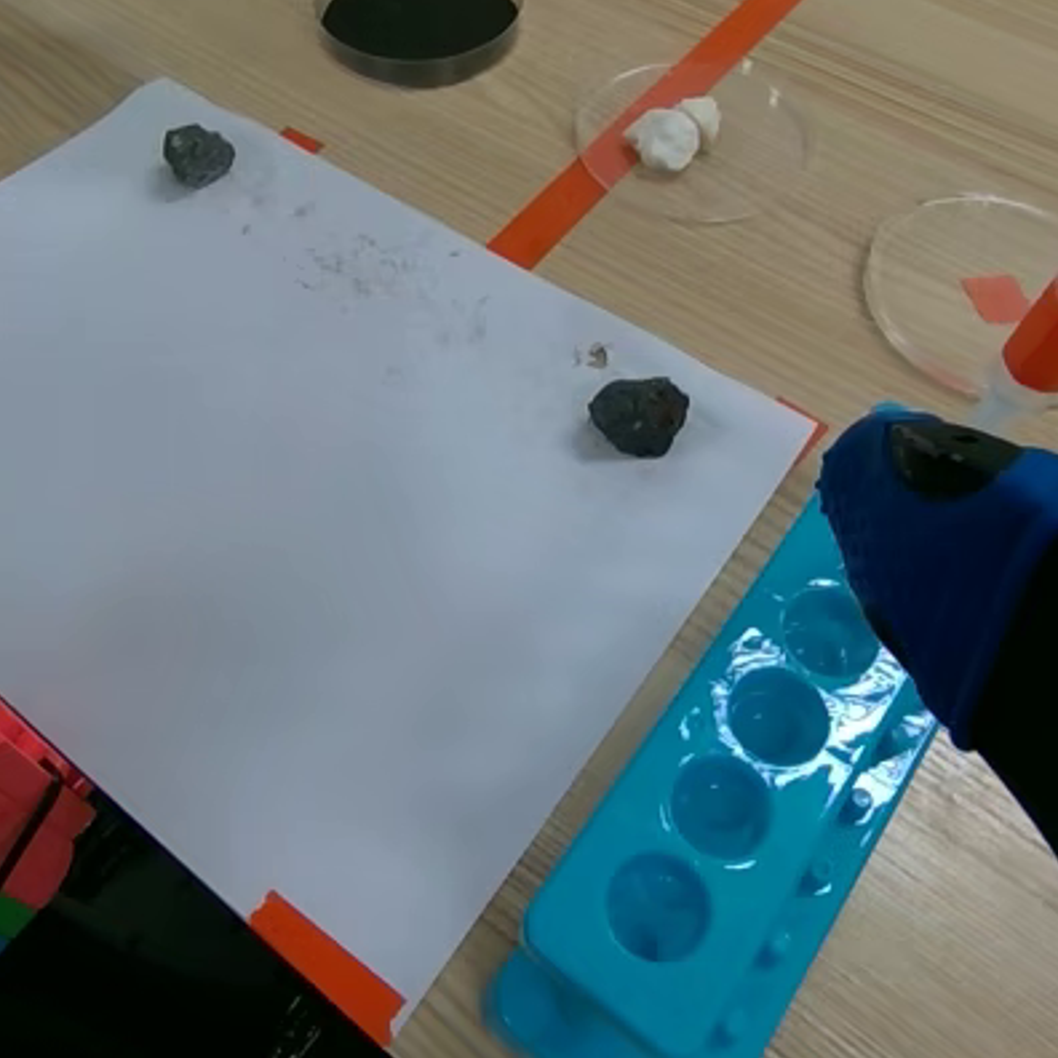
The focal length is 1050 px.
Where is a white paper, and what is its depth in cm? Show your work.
Location: (249, 484)
Edges: (40, 729), (406, 206)
Size in pixels = √((406 − 40)² + (729 − 206)²) = 638 px
Real size ≈ 21.3 cm
Depth = focal length × real size ÷ size in pixels = 1050 × 21.3 ÷ 638 = 35.1 cm
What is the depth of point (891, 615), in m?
0.103
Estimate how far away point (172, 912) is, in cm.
26.4
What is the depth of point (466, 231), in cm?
38.2
